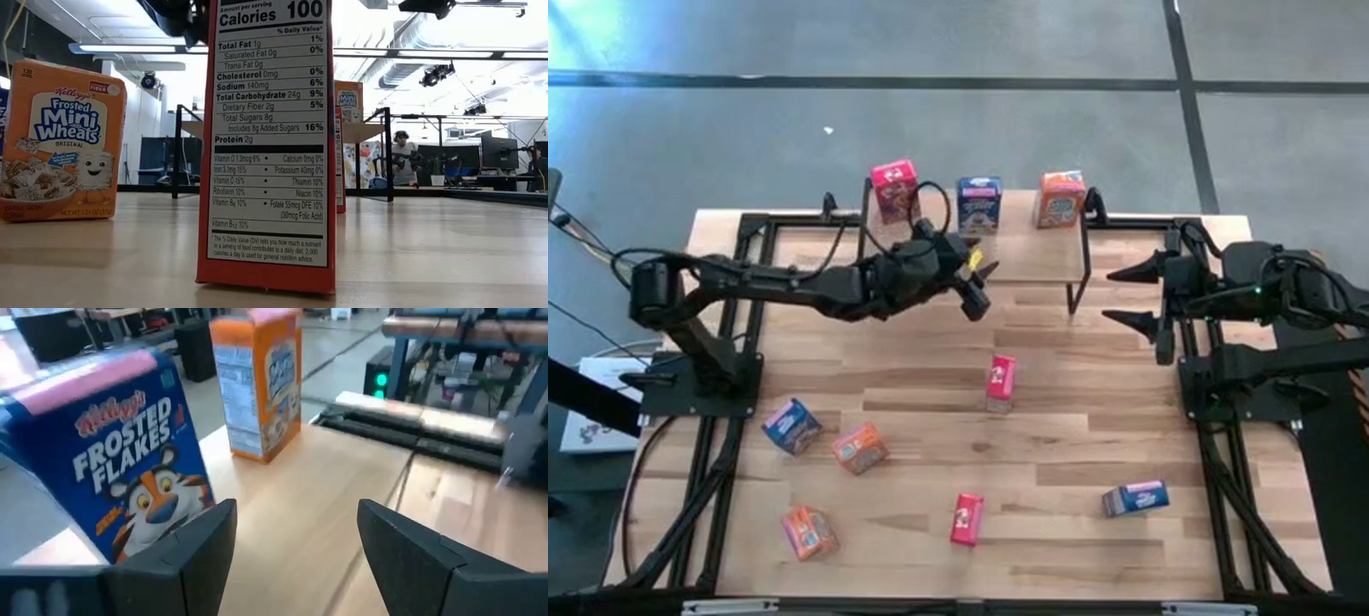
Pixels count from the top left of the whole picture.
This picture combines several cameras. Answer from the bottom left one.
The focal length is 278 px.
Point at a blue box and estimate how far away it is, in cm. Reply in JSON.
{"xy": [128, 479], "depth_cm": 13.2}
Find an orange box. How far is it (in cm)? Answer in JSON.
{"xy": [256, 385], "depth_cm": 21.0}
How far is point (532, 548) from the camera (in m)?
0.329
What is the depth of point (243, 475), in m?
0.250
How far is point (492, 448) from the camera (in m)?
0.457
